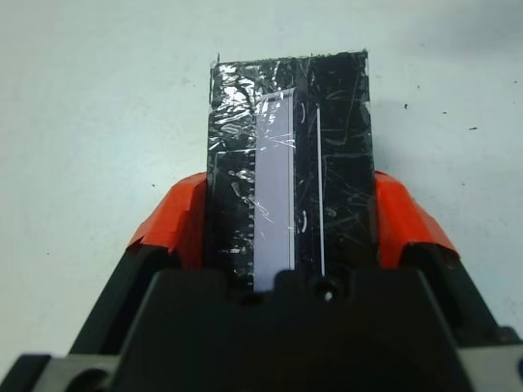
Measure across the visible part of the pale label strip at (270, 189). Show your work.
True size ≈ 1.3 cm
Opposite edges: (255, 189), (293, 190)
Apparent size = √((293 − 255)² + (190 − 189)²) = 38 px
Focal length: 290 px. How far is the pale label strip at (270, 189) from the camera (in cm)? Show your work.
Distance from the camera = focal length × true size / apparent size = 290 × 1.3 / 38 = 9.9 cm
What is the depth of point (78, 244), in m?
0.116
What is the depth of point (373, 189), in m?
0.099
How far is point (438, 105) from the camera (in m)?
0.129
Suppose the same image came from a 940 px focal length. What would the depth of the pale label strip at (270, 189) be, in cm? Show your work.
Distance from the camera = focal length × true size / apparent size = 940 × 1.3 / 38 = 32.2 cm
